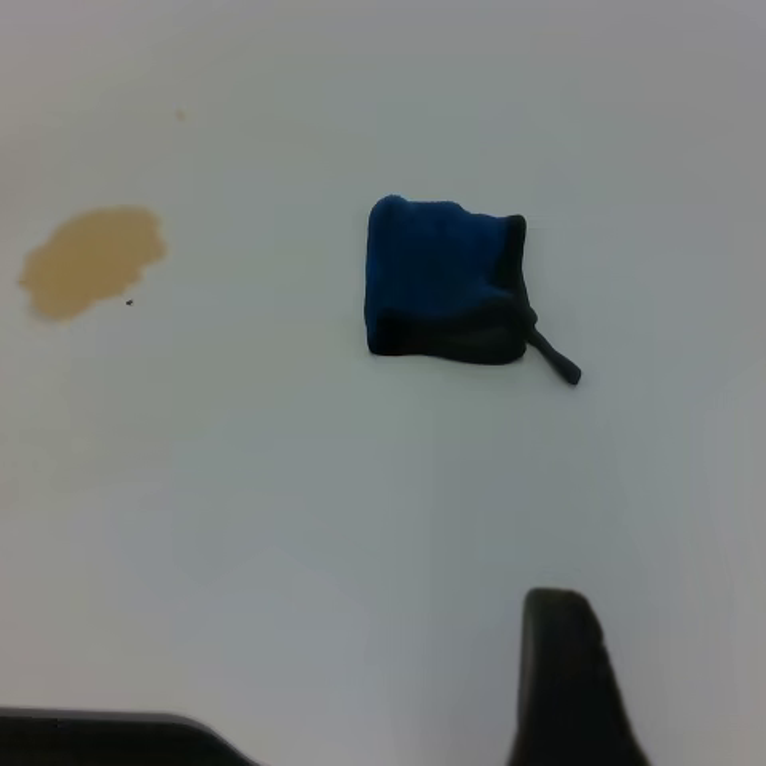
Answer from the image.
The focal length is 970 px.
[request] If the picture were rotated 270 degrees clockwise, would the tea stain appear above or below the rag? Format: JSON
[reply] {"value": "below"}
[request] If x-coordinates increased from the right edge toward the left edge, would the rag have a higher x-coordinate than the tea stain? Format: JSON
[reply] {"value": "no"}
